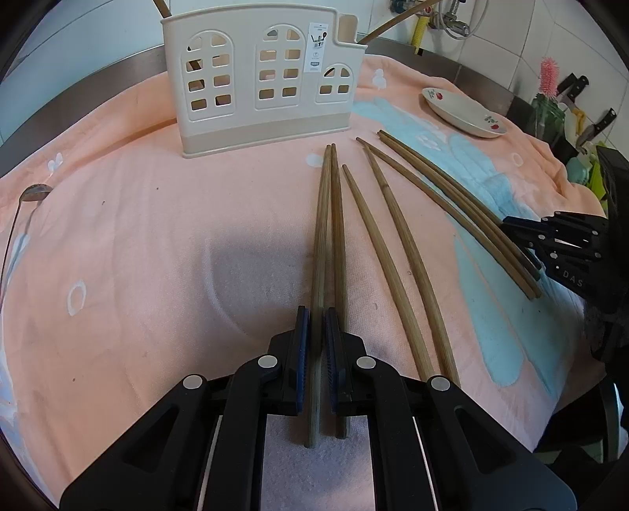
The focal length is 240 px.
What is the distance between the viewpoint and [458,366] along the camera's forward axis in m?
0.115

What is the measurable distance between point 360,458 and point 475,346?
97mm

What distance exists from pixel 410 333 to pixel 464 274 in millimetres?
71

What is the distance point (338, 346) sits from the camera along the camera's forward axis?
87 mm

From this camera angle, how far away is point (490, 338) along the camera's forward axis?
0.414 ft

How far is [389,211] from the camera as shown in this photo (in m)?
0.181

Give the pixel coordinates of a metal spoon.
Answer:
(35, 192)

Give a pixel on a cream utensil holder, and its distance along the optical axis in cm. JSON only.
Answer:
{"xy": [260, 79], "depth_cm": 16.4}

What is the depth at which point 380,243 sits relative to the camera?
15.7 cm

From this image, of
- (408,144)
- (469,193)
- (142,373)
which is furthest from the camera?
(408,144)

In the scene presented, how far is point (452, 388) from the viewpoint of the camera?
0.198 ft

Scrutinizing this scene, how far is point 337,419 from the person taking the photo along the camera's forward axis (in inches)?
3.78

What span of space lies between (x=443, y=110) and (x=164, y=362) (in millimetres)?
458

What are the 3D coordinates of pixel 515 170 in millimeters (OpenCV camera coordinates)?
(328, -139, 281)

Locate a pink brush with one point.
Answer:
(550, 79)

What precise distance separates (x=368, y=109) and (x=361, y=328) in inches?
12.53

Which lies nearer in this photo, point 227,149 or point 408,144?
point 227,149

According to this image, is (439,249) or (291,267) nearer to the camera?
(291,267)

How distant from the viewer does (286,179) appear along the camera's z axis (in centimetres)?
18.8

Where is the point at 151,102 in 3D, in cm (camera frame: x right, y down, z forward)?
(-20.4, -18.7, 20.0)
